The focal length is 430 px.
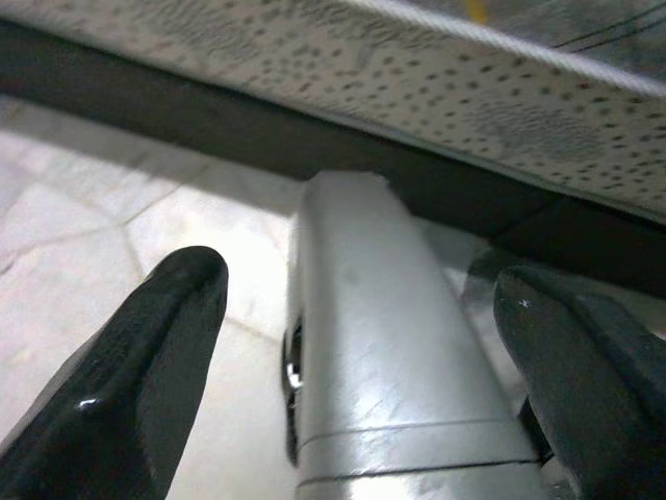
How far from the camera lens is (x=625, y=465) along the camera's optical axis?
0.202 feet

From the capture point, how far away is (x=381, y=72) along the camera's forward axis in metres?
0.332

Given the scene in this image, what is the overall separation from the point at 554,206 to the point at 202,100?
1.311 ft

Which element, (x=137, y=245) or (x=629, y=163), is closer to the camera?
(x=629, y=163)

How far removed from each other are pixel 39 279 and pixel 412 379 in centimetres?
59.5

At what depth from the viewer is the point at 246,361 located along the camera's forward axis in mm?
542

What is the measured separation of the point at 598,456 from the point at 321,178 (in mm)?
222

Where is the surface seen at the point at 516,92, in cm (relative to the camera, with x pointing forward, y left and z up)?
(30.1, -13.0, 11.5)

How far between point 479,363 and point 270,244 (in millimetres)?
463

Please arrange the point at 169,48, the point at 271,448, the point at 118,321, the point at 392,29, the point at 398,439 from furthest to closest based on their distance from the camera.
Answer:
the point at 271,448
the point at 169,48
the point at 392,29
the point at 398,439
the point at 118,321

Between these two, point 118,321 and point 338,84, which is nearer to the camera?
point 118,321

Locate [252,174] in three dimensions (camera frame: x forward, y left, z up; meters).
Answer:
(0.598, 0.118, 0.109)

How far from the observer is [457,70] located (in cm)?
30.2

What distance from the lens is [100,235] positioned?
57.3 cm

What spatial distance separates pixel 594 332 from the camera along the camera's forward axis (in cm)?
6.7

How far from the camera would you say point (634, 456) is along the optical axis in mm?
60

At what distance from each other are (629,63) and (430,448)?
0.265m

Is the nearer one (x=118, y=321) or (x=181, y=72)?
(x=118, y=321)

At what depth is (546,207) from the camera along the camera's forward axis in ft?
1.491

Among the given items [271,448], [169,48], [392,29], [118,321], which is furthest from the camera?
[271,448]

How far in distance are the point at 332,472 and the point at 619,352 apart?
7.8 centimetres

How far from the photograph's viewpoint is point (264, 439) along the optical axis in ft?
1.708

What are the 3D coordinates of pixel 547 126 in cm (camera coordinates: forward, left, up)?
(32.5, -16.4, 9.7)
